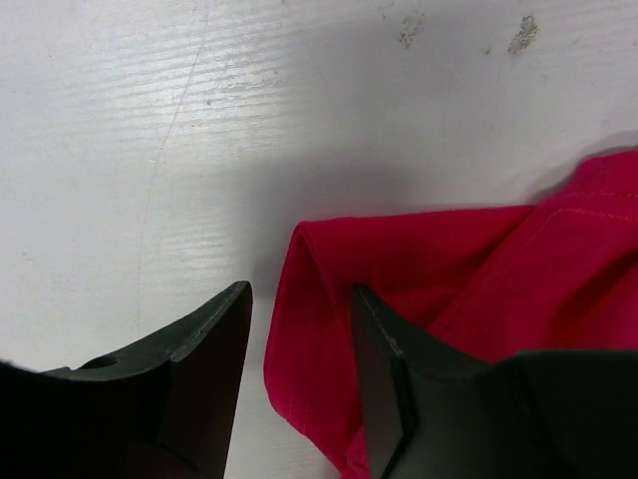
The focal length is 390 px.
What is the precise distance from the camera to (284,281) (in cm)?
15.3

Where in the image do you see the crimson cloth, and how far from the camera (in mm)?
(478, 259), 147 mm

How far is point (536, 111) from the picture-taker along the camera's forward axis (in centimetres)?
13.3

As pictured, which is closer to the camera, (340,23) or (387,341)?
(387,341)

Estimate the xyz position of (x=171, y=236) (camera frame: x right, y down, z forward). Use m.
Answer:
(-0.056, -0.004, 0.151)

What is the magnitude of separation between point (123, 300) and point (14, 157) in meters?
0.066

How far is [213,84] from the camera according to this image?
130 mm

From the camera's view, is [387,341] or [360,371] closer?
[387,341]

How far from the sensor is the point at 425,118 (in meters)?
0.134

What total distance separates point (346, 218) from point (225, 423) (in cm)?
8.1

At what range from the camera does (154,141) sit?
0.450ft

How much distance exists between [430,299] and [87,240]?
0.136 meters

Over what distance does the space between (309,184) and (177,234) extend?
0.055 meters

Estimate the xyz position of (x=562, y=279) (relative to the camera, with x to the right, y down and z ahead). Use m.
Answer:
(0.088, 0.012, 0.137)

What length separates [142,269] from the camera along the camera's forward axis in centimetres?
15.7

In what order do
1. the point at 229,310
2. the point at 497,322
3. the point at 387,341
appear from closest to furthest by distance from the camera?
1. the point at 387,341
2. the point at 229,310
3. the point at 497,322

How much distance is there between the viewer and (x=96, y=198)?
14.5 centimetres

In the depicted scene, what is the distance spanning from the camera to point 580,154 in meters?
0.139
